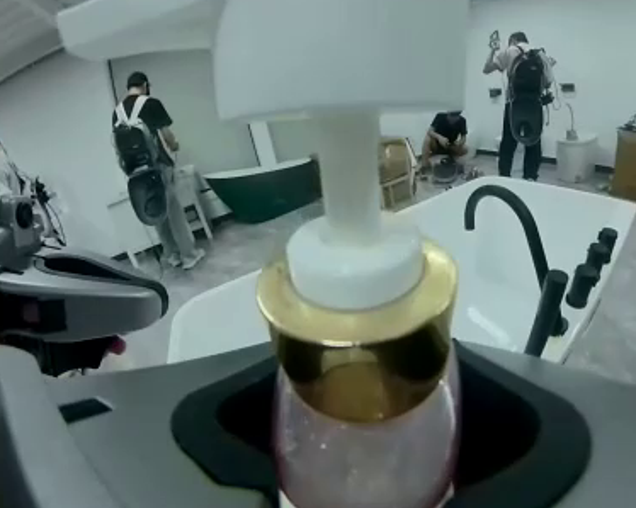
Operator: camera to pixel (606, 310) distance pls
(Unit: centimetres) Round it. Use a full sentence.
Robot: Pixel (606, 310) is at a depth of 75 centimetres.
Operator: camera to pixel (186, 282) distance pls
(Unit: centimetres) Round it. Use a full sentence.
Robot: Pixel (186, 282) is at a depth of 236 centimetres.
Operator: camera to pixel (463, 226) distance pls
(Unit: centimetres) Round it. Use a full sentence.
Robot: Pixel (463, 226) is at a depth of 109 centimetres.
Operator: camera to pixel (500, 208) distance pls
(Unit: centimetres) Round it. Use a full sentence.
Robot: Pixel (500, 208) is at a depth of 103 centimetres.
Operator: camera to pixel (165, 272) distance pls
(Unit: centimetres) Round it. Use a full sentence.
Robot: Pixel (165, 272) is at a depth of 266 centimetres.
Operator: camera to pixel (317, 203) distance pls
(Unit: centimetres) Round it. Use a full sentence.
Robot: Pixel (317, 203) is at a depth of 329 centimetres.
